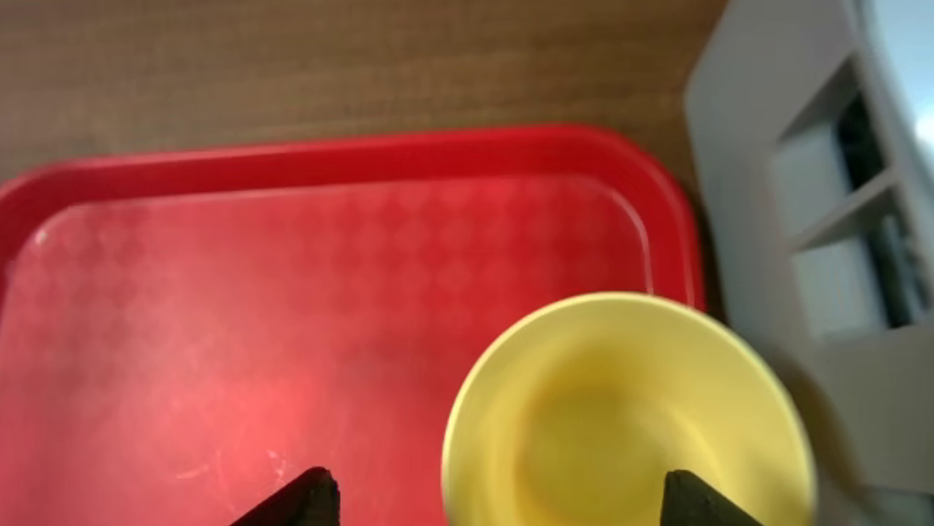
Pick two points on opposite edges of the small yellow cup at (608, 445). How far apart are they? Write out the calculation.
True span ~ 7.5 cm
Opposite edges: (444, 445), (808, 445)
Span in the image = 808 - 444 = 364 px
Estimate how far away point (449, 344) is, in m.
0.209
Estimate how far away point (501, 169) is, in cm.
22.1
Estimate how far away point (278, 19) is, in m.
0.259
